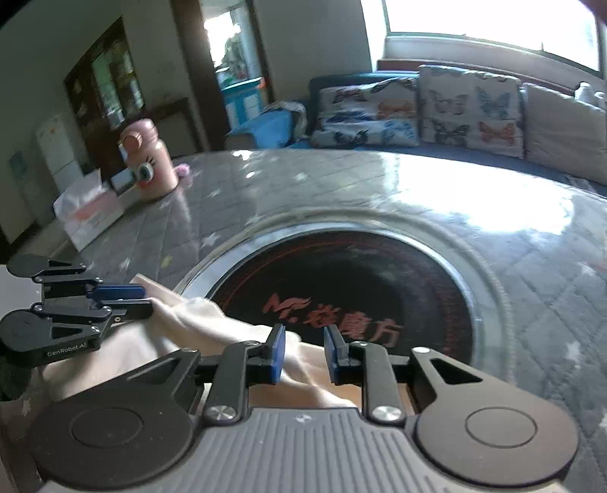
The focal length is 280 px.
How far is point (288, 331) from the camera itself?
0.219 m

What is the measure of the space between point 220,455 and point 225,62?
4.243 m

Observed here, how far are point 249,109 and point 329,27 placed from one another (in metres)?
1.949

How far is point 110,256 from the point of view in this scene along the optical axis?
35.7 cm

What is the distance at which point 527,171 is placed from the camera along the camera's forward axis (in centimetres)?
100.5

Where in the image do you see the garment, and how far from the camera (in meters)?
(190, 322), 0.189 meters

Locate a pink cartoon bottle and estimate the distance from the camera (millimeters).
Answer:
(148, 167), 434 millimeters

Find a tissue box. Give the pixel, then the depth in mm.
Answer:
[91, 212], 403 mm

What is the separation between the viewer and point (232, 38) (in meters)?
2.986

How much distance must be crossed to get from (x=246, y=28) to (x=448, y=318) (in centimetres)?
451.1

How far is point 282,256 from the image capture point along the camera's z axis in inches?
11.39

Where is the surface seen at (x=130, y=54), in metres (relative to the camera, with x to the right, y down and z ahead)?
(-1.905, -2.290, 2.006)

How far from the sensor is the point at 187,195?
46.0 centimetres

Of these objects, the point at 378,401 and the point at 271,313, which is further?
the point at 271,313

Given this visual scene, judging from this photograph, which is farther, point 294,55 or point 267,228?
point 294,55

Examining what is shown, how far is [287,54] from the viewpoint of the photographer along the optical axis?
1.622 meters

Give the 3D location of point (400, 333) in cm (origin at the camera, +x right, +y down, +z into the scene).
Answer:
(7.2, 5.3, 19.8)

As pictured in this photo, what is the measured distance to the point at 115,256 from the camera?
354mm

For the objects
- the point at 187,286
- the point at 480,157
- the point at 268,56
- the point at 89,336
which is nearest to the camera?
the point at 89,336

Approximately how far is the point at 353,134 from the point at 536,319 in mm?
1425
